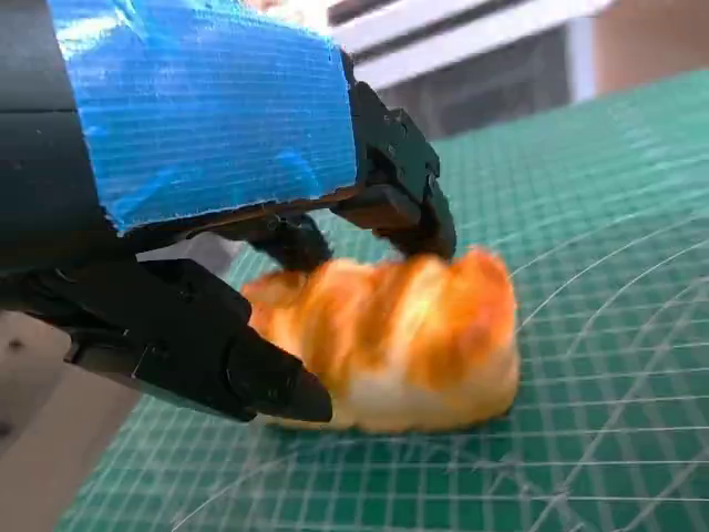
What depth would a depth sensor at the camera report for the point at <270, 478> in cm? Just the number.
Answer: 15.3
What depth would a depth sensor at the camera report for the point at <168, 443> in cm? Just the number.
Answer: 18.5
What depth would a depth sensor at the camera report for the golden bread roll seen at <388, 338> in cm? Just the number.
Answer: 13.5
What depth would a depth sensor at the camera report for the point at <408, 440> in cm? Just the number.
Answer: 14.6
